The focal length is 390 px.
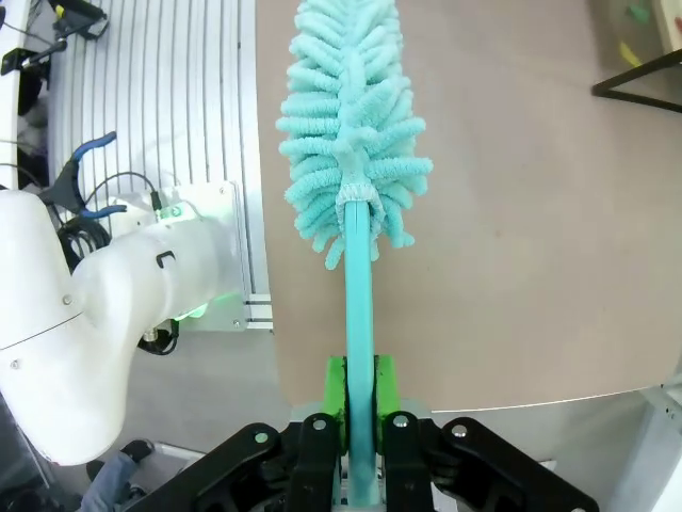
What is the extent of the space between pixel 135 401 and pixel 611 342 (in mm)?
1837

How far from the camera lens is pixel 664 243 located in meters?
0.377

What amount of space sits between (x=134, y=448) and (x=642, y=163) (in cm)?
210.4

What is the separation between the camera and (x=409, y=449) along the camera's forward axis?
92 millimetres

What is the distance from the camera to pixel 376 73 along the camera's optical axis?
0.151 m

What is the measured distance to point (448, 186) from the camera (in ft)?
1.313

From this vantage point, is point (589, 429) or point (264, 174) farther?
point (589, 429)

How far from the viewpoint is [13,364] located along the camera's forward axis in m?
0.214

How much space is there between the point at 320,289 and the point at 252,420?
1.246 m

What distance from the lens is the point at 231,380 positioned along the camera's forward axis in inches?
57.02

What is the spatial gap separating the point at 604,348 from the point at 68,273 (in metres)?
0.615

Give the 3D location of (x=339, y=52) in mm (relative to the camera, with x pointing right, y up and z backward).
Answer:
(0, 96, -156)

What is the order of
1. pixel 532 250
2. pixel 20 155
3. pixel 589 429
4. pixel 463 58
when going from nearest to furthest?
pixel 463 58, pixel 532 250, pixel 20 155, pixel 589 429

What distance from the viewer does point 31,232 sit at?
0.777ft

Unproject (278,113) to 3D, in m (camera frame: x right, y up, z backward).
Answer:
(-0.067, 0.169, -0.404)

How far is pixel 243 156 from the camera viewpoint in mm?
550

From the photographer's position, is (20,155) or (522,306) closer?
(522,306)

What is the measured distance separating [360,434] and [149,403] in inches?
70.15

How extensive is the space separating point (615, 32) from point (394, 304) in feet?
1.501

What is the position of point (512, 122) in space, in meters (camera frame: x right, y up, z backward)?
(0.192, 0.158, -0.377)

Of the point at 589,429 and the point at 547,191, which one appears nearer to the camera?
the point at 547,191

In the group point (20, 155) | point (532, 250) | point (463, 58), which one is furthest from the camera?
point (20, 155)

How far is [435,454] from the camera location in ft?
0.309
